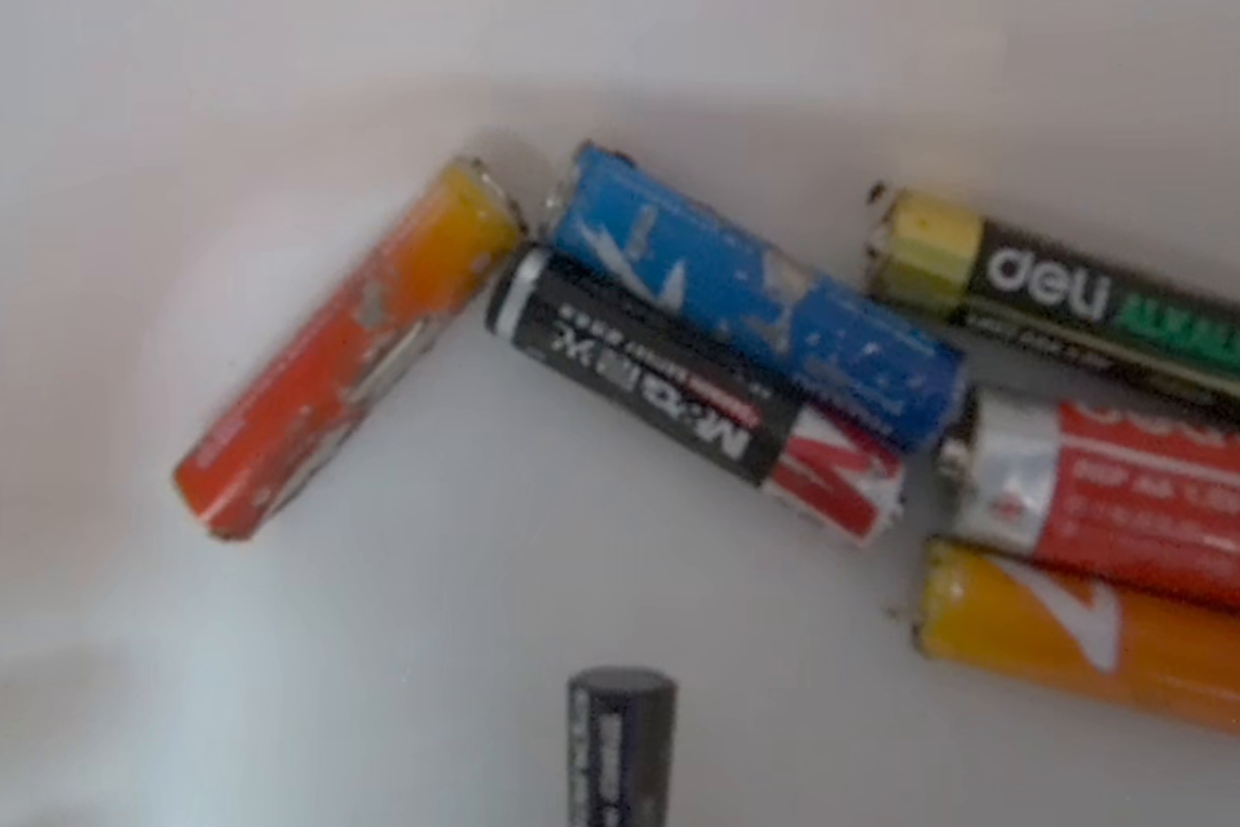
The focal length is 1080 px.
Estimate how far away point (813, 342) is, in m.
0.099
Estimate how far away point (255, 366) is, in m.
0.114
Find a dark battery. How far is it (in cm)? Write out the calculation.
Pixel: (566, 316)
Edges: (501, 280), (900, 509)
Span in the image = √((900 − 501)² + (509 − 280)²) = 460 px
Actual span ≈ 4.2 cm
Distance = focal length × actual span / span in the image = 1080 × 4.2 / 460 = 9.9 cm
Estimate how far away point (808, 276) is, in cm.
10.0
